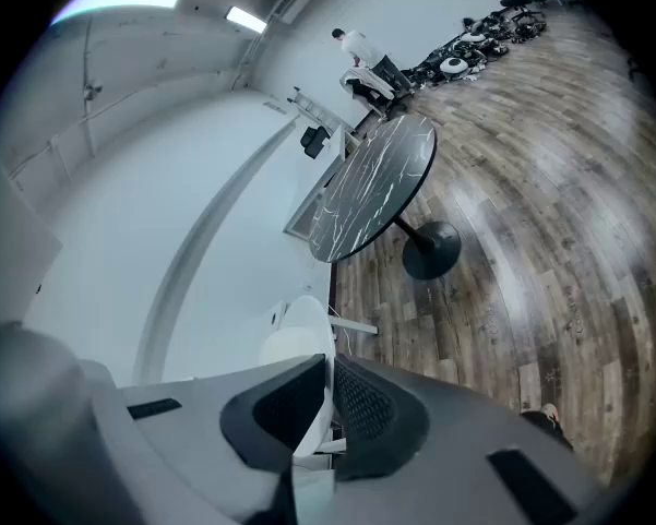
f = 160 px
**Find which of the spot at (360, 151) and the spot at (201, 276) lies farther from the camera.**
The spot at (201, 276).

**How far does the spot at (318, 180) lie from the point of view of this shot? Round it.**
126 cm.

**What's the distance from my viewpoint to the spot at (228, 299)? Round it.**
114 cm.

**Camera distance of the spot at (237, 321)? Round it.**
111 cm.

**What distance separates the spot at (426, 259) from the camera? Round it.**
101 cm.

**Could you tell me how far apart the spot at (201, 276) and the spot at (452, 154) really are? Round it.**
226 cm.

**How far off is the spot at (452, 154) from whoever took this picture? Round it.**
105 cm.

